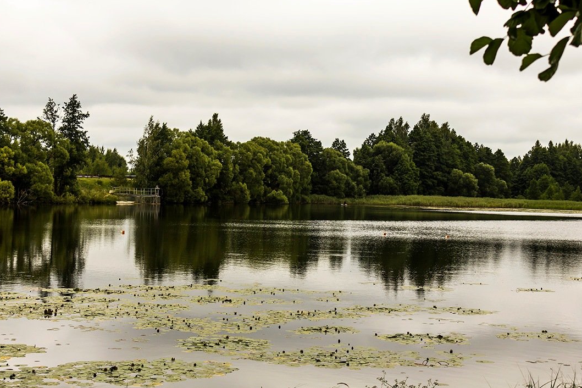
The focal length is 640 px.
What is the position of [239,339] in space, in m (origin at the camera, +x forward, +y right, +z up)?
(17.01, -1.36, -3.86)

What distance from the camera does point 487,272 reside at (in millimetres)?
33847

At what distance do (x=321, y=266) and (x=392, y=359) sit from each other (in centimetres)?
1923

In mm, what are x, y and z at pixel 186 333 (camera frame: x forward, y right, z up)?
(17466, -2858, -3811)

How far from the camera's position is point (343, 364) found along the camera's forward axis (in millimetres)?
14856

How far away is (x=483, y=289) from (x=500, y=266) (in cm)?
999

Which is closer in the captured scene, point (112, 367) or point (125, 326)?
point (112, 367)

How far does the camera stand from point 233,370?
14.1 m

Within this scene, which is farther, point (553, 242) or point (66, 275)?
point (553, 242)

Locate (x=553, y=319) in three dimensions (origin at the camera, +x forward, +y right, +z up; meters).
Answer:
(21.53, 8.93, -4.27)

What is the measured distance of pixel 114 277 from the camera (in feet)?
92.3

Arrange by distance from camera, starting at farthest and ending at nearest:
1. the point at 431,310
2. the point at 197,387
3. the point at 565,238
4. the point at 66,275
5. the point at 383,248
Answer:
the point at 565,238, the point at 383,248, the point at 66,275, the point at 431,310, the point at 197,387

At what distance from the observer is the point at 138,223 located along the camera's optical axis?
213 feet

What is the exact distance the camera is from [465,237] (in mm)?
57799

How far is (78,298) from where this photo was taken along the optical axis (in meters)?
22.5

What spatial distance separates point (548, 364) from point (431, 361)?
2926mm

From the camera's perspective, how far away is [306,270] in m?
32.7

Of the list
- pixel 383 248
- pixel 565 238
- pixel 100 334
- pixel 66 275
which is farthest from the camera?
pixel 565 238

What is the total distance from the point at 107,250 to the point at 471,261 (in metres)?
22.4

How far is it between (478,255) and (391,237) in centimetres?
1331

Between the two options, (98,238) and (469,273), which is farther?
(98,238)

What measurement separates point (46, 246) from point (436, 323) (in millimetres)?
27485

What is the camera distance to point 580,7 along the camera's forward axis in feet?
14.7
